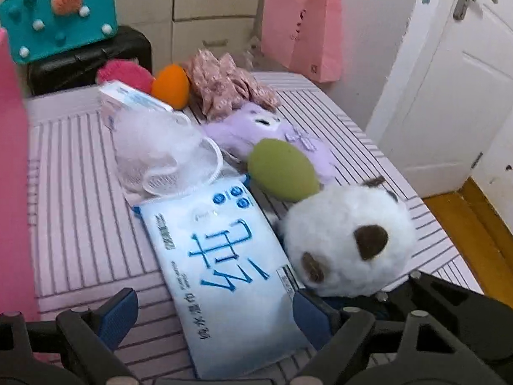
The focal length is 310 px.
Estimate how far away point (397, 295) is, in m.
0.147
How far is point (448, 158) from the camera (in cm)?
98.6
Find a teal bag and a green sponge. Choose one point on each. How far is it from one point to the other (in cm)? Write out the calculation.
Teal bag: at (57, 10), depth ~ 54.1 cm
Green sponge: at (277, 166), depth ~ 20.3 cm
Gap in the image plane ~ 60.4 cm
Depth gap = 54.1 - 20.3 = 33.8 cm
Straight-line distance = sqrt(gap in the image plane**2 + depth gap**2) = sqrt(60.4**2 + 33.8**2) = 69.2 cm
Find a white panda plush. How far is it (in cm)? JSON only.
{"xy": [350, 240], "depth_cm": 14.5}
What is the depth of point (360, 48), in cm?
64.6
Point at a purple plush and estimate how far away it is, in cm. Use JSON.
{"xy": [251, 124], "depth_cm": 22.9}
